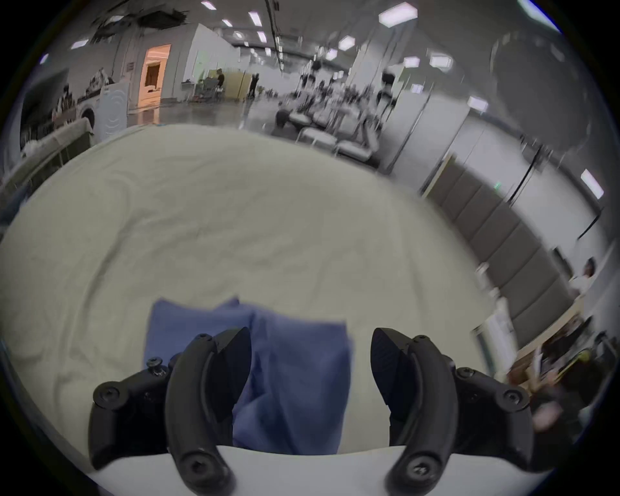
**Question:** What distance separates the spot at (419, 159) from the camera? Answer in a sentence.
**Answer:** The estimated depth of the spot at (419, 159) from the camera is 242.5 centimeters.

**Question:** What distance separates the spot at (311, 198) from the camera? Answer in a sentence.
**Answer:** The estimated depth of the spot at (311, 198) from the camera is 47.7 centimeters.

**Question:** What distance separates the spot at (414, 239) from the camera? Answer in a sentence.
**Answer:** The estimated depth of the spot at (414, 239) from the camera is 55.0 centimeters.

